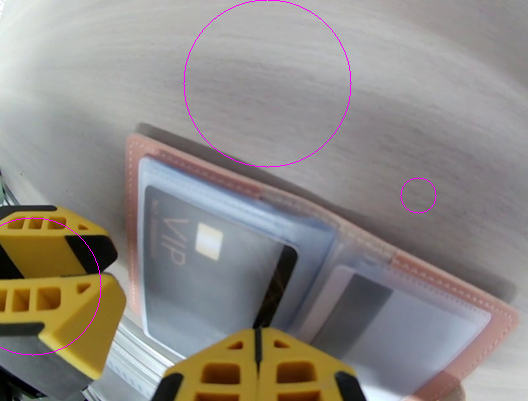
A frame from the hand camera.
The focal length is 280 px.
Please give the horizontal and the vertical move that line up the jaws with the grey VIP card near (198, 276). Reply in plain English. Adjust 1.1 inches to the left and 0.5 inches up.
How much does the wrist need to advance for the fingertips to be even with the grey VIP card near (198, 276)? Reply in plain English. Approximately 0.8 inches.
